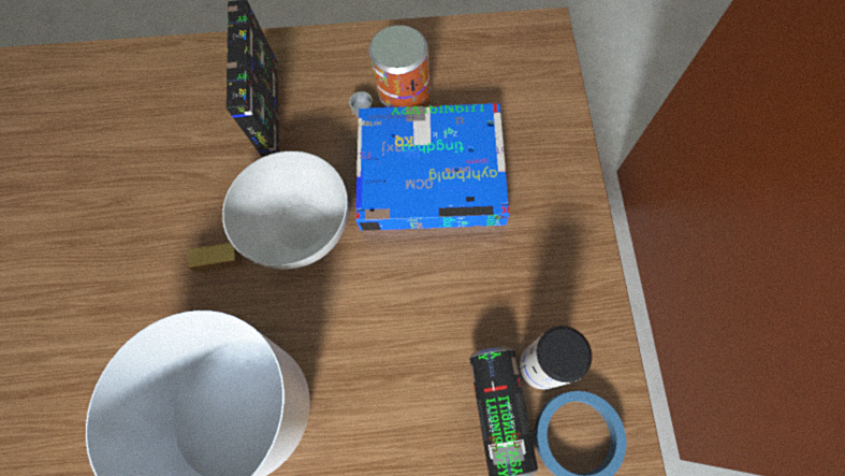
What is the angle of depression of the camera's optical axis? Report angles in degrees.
Roughly 71 degrees
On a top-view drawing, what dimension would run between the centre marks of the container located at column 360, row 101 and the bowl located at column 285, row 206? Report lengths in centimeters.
Roughly 19.5cm
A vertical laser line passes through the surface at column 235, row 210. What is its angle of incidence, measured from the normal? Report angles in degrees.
Roughly 74 degrees
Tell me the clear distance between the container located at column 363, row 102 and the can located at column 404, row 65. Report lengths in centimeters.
Roughly 1.0cm
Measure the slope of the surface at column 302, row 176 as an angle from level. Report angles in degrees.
Roughly 54 degrees
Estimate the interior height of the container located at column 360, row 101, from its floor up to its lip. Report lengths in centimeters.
Roughly 1.5cm
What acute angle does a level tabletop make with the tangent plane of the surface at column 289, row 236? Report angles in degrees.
Roughly 0 degrees
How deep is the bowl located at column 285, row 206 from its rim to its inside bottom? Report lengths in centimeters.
Roughly 6.7cm
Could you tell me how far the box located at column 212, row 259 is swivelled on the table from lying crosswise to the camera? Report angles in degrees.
Roughly 9 degrees
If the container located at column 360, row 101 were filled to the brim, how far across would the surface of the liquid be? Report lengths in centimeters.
Roughly 2.9cm
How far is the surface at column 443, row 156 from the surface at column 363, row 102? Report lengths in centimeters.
Roughly 16.2cm
